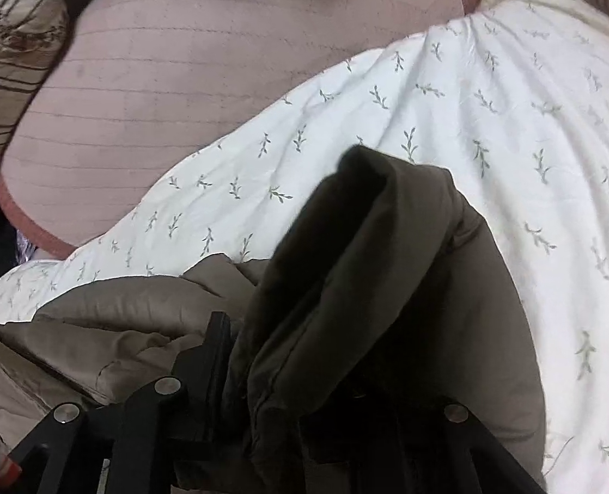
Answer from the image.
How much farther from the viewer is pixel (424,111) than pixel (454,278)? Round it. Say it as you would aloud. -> Fourteen centimetres
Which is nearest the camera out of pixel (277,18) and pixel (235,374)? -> Pixel (235,374)
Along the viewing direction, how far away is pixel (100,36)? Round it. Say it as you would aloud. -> Twenty-six centimetres
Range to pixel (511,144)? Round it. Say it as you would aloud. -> Twenty centimetres
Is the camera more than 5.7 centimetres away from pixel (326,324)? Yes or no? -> Yes
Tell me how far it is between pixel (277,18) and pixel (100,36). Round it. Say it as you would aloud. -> Nineteen centimetres
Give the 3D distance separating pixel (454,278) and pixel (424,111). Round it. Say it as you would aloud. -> Nineteen centimetres
